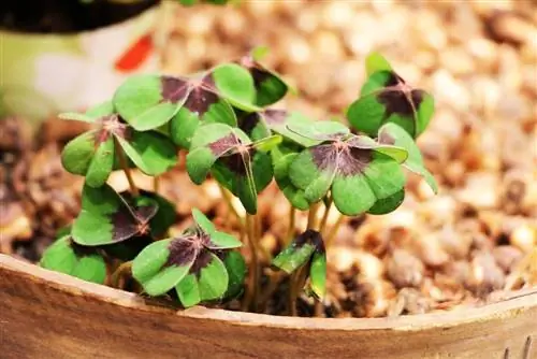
Q1. length the green leaf near (346,174) please
A1. About 3.9 cm.

Q2. length the clover plant please
A2. About 14.3 cm.

Q3. the four-leaf clover leaf near (104,149), width
A3. About 3.9 cm.

Q4. I'd like the distance from the camera to the green leaf near (346,174).
A4. About 50.9 cm.

